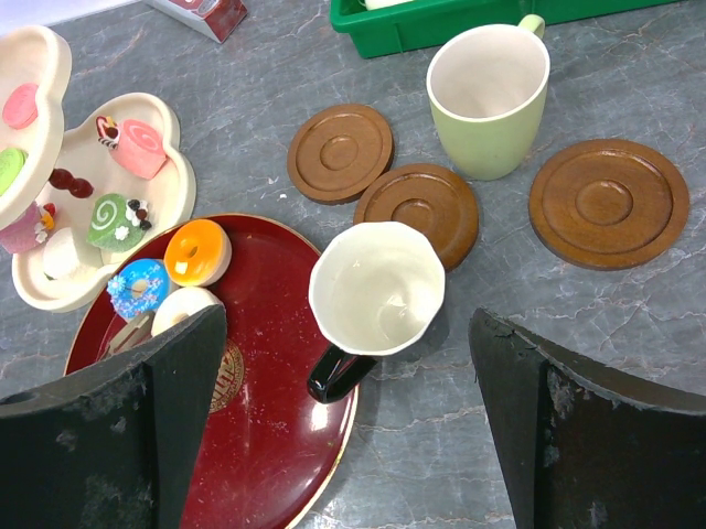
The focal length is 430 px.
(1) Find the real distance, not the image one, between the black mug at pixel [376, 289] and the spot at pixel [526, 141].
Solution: about 169 mm
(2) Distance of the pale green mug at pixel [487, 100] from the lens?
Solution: about 359 mm
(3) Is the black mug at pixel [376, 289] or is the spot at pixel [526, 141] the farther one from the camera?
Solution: the spot at pixel [526, 141]
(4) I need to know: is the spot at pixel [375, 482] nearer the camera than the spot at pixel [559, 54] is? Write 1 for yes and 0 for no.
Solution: 1
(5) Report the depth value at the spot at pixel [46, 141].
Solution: about 350 mm
